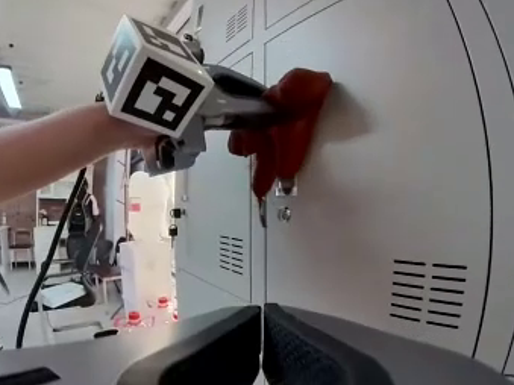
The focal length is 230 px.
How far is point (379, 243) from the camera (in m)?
0.211
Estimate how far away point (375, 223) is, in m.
0.216
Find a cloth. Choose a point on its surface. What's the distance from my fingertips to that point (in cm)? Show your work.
Where the fingertips would meet: pixel (250, 298), depth ~ 10.7 cm
Cloth: pixel (281, 149), depth ~ 28.2 cm
Forward = object depth - fingertip depth = 28.2 - 10.7 = 17.5 cm
Right of the fingertips ~ 2.7 cm
Down from the fingertips ~ -10.5 cm
Total distance = sqrt(forward**2 + right**2 + down**2) = sqrt(17.5**2 + 2.7**2 + (-10.5)**2) = 20.6 cm
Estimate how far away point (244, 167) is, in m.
0.361
